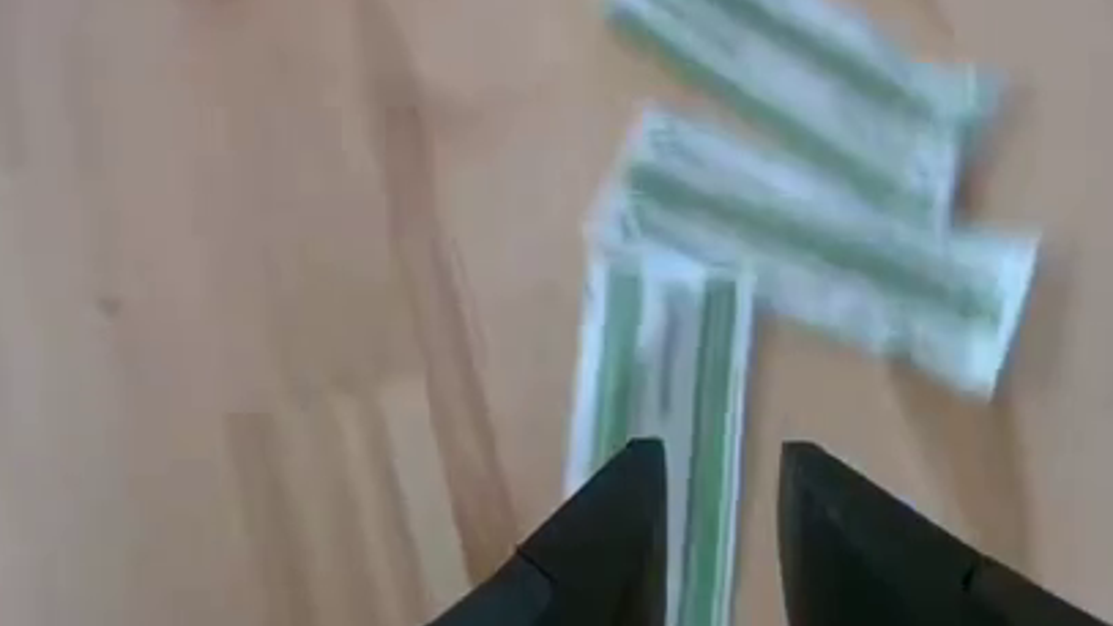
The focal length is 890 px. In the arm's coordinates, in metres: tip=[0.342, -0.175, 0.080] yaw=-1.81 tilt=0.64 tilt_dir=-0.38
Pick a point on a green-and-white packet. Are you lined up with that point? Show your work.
Green-and-white packet: at (906, 291)
Spot straight below the gripper: (668, 540)
Gap right in the picture ≈ 0.053 m
Gap up in the picture ≈ 0.054 m
Picture right, in the arm's axes = (cos(yaw), sin(yaw)) = (cos(-1.81), sin(-1.81)) = (-0.237, -0.972)
Picture up, in the arm's axes = (-sin(yaw), cos(yaw)) = (0.972, -0.237)
Move = gap right × picture right + gap up × picture up = 0.053 × (-0.237, -0.972) + 0.054 × (0.972, -0.237) = (0.040, -0.064) m
New position = tip + move = (0.342, -0.175) + (0.040, -0.064) = (0.382, -0.239) m
Length of the move = √(0.040² + (-0.064)²) = 0.075 m
Lined up (within 0.02 m)? 0.075 ≥ 0.02, so no
